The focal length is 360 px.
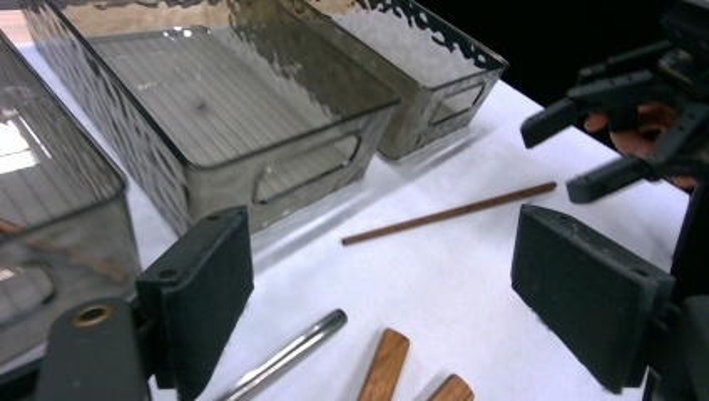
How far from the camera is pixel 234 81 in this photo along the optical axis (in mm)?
338

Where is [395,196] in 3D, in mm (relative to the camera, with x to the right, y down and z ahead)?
(34, -4, 298)

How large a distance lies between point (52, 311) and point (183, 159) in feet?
0.276

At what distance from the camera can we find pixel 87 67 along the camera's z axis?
0.206 metres

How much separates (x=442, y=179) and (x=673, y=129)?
0.162m

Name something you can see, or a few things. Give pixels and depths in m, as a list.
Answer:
- metal spoon handle (288,355): 0.191 m

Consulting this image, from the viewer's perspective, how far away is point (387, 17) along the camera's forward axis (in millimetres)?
436

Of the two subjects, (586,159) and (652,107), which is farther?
(586,159)

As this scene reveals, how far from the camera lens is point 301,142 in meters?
0.196

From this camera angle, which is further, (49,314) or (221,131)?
(221,131)

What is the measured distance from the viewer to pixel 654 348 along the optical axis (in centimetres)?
6.3

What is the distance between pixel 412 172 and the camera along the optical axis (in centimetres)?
32.6

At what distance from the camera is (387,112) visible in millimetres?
244

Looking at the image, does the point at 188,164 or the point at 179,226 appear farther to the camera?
the point at 179,226

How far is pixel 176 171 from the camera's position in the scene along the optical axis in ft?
0.558

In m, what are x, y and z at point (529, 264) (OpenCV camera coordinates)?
(0.044, 0.016, 0.091)

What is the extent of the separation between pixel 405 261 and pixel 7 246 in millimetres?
205

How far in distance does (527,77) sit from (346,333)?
3.637 feet
